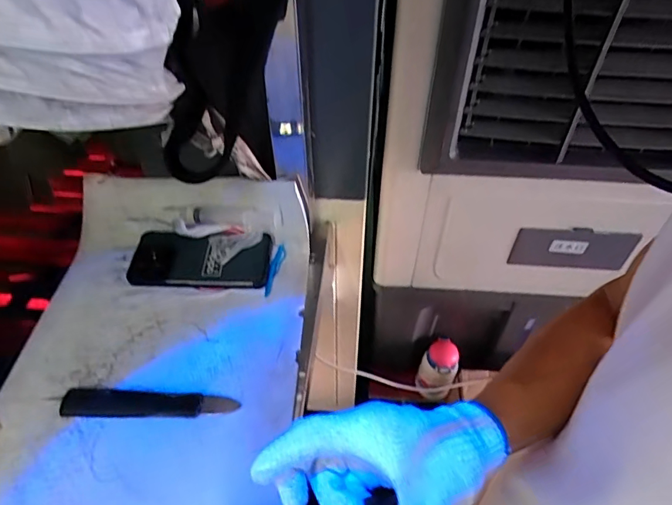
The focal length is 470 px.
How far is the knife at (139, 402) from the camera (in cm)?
45.5
